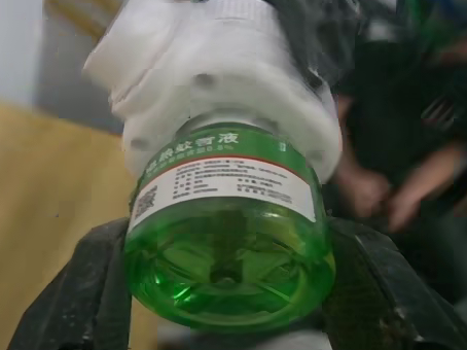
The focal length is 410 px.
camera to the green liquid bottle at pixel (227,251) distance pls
approximately 7.4 cm
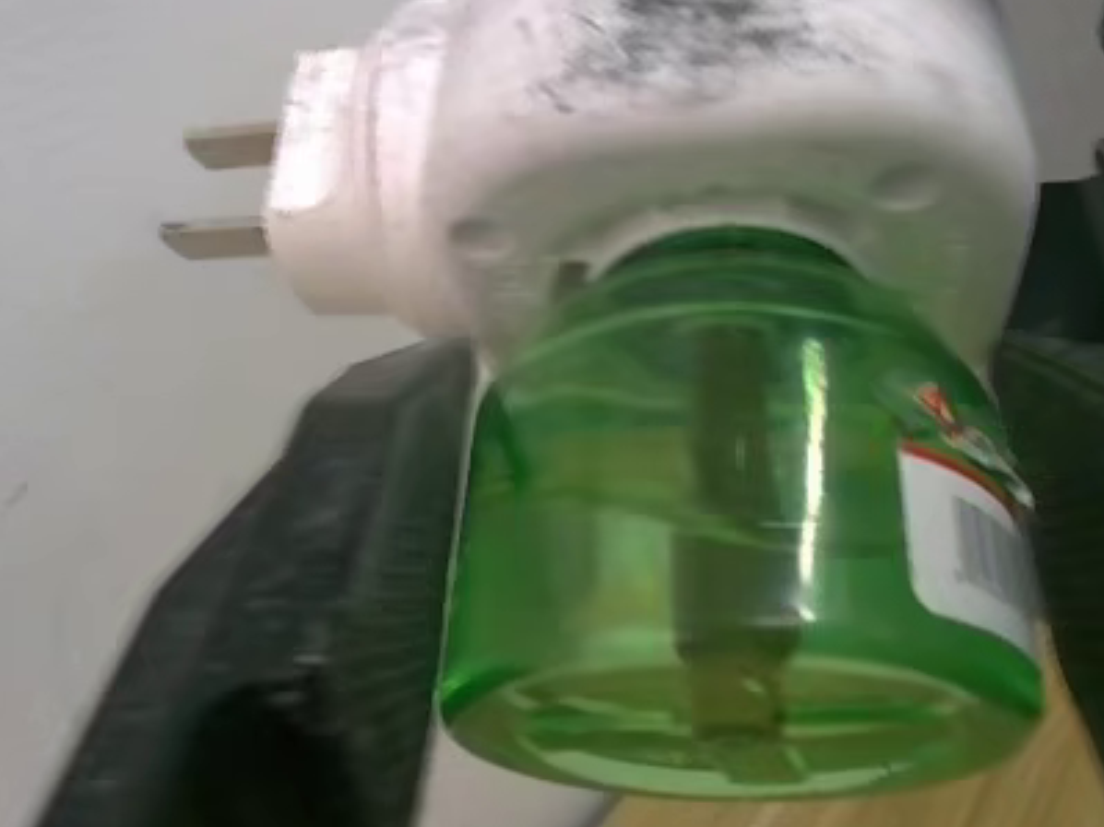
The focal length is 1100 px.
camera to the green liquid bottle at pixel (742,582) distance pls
approximately 6.6 cm
